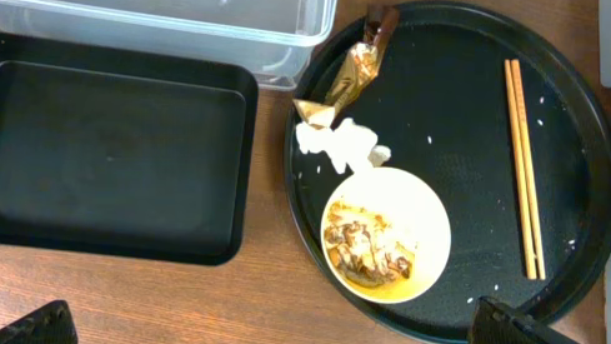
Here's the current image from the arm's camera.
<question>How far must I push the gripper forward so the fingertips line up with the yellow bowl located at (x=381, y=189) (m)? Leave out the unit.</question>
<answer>0.272</answer>
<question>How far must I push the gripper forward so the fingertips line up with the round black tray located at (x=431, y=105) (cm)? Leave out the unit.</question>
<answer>36.3</answer>
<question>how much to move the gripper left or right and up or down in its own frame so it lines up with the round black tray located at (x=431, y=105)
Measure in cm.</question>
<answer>right by 17.1 / down by 5.2</answer>
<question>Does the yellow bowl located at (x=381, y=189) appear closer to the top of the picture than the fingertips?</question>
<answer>yes</answer>
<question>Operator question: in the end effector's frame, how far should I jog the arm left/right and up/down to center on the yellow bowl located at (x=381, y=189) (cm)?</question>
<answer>right by 10.1 / down by 10.8</answer>
